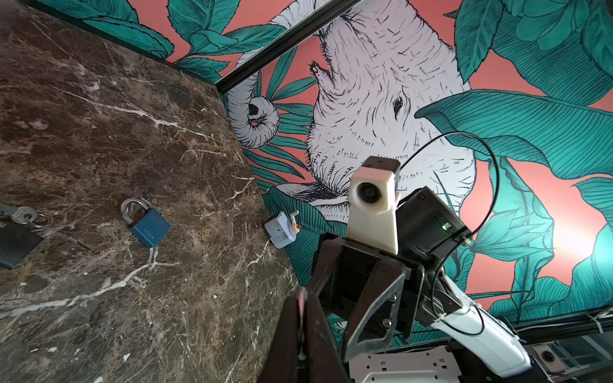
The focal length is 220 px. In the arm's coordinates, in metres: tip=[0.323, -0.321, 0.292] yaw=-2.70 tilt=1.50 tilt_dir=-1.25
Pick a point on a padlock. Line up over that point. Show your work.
Padlock: at (152, 228)
Where the gripper would land: below the image
Offset right in the image ≈ 0.010 m
Offset up in the image ≈ 0.182 m
Image right, in the arm's axes = (cos(yaw), sin(yaw)) = (cos(-2.70), sin(-2.70)) = (-0.904, -0.427)
Image up, in the arm's axes = (-sin(yaw), cos(yaw)) = (0.427, -0.904)
Move = offset right × image right + offset up × image up = 0.010 × (-0.904, -0.427) + 0.182 × (0.427, -0.904) = (0.069, -0.169) m
New position = tip + move = (0.323, -0.321) + (0.069, -0.169) = (0.392, -0.490) m
Length of the move = √(0.069² + (-0.169)²) = 0.183 m
Already lined up (within 0.02 m)? 0.183 ≥ 0.02, so no
